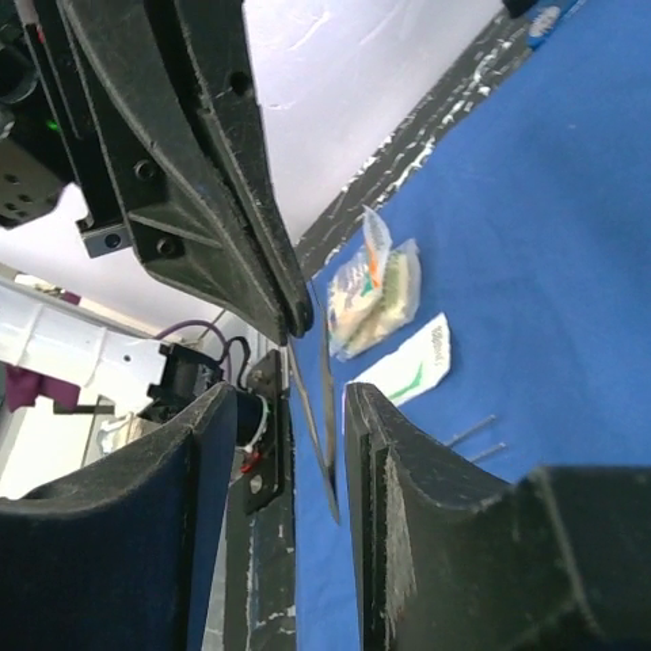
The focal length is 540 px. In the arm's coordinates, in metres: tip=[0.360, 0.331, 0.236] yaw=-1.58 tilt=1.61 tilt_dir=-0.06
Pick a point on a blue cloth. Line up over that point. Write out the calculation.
Blue cloth: at (578, 217)
Where the gripper would land: (646, 552)
Offset right in the picture ≈ 0.048 m (as if seen from straight overhead; perspective puts the point's pixel left of the landing spot)
Offset up in the picture ≈ 0.207 m
Picture right, in the arm's axes = (cos(yaw), sin(yaw)) = (cos(-1.58), sin(-1.58)) = (-0.009, -1.000)
Picture up, in the arm's axes = (-sin(yaw), cos(yaw)) = (1.000, -0.009)
Move = offset right * picture right + offset up * picture up = 0.048 * (-0.009, -1.000) + 0.207 * (1.000, -0.009) = (0.207, -0.050) m
Target = tip + move = (0.360, 0.331) + (0.207, -0.050) = (0.567, 0.281) m
Length of the move = sqrt(0.207^2 + (-0.050)^2) = 0.213 m
Lined up to begin with (within 0.02 m)? 0.213 >= 0.02, so no
